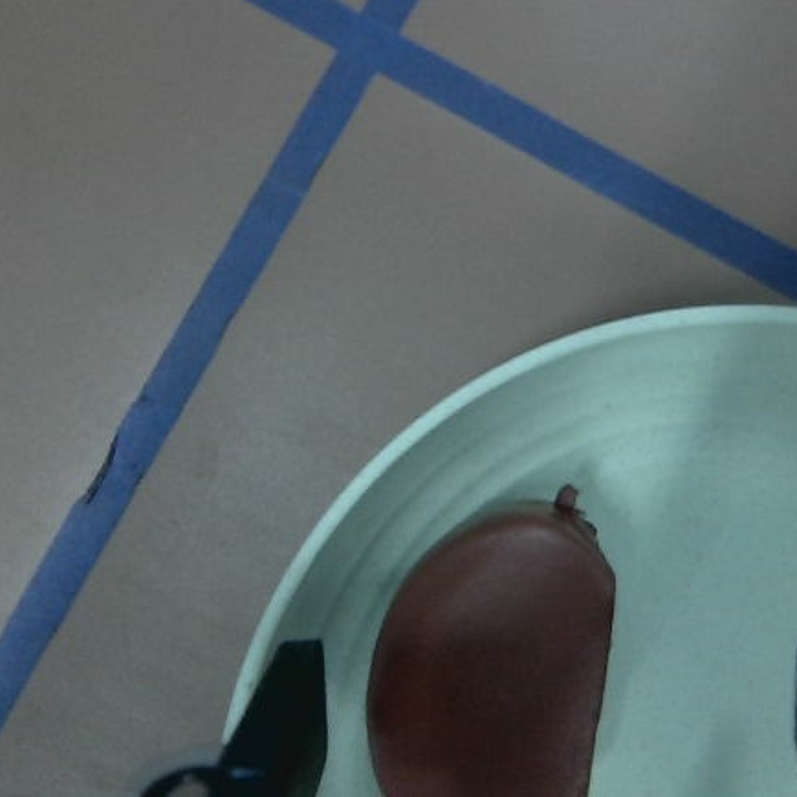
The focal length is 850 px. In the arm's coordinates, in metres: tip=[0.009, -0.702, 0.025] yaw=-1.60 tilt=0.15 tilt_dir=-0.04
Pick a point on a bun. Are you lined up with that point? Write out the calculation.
Bun: at (490, 658)
Going straight down, the gripper lands at: (556, 664)
Offset right in the image ≈ -0.013 m
Offset up in the image ≈ 0.008 m
Image right, in the arm's axes = (cos(yaw), sin(yaw)) = (cos(-1.60), sin(-1.60)) = (-0.029, -1.000)
Image up, in the arm's axes = (-sin(yaw), cos(yaw)) = (1.000, -0.029)
Move = offset right × image right + offset up × image up = -0.013 × (-0.029, -1.000) + 0.008 × (1.000, -0.029) = (0.008, 0.013) m
Target = tip + move = (0.009, -0.702) + (0.008, 0.013) = (0.017, -0.689) m
Length of the move = √(0.008² + 0.013²) = 0.015 m
Lined up (within 0.02 m)? 0.015 < 0.02, so yes
